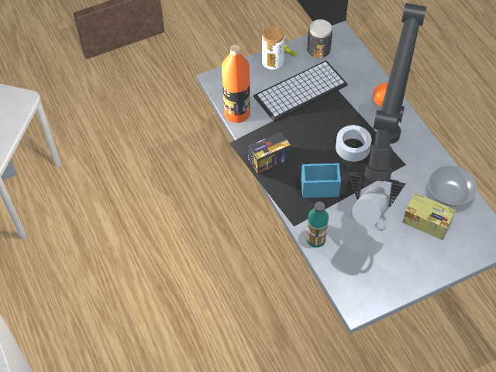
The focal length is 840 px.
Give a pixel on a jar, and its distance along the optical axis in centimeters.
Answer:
(273, 47), 286.4 centimeters

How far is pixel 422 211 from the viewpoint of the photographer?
253.8 cm

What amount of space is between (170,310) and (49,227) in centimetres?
65.0

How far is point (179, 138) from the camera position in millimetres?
3777

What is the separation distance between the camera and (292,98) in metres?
2.868

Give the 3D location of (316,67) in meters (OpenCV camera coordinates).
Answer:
(0.239, -0.412, 2.941)

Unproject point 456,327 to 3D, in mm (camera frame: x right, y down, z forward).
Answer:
(802, 543, 3240)

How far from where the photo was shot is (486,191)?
359.6cm

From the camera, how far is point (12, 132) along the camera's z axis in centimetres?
321.9

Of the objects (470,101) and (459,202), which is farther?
(470,101)

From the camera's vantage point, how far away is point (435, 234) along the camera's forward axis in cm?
255.6

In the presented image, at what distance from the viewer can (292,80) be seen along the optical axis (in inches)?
114.54

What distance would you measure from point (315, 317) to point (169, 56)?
1.519m

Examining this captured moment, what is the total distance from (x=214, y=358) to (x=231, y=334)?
116mm

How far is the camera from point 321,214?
2.426 metres

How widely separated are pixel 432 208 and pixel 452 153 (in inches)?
48.63

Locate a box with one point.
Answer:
(428, 216)

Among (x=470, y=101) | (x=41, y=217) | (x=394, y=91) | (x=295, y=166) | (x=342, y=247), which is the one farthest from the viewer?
(x=470, y=101)

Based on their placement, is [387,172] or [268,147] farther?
[268,147]
